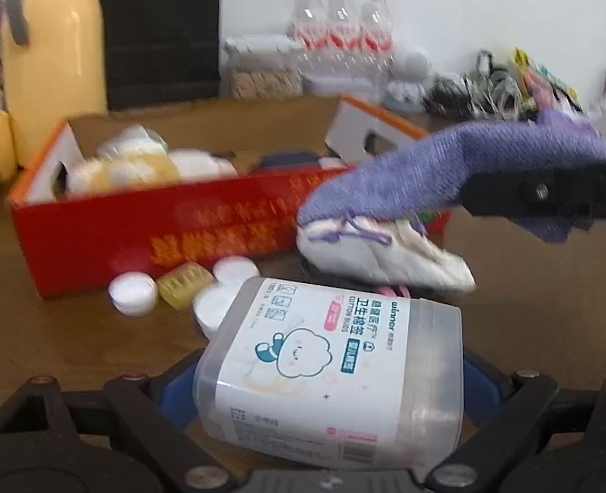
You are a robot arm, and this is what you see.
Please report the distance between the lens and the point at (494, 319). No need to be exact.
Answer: 26 cm.
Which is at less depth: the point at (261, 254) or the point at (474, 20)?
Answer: The point at (261, 254).
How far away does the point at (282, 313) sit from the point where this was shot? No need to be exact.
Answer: 13 cm.
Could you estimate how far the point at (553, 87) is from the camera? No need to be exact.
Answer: 82 cm.
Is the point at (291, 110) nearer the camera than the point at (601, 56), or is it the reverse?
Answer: The point at (291, 110).
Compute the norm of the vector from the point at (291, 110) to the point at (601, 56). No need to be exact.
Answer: 100 cm.
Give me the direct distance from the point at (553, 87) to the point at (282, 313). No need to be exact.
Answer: 98 cm.
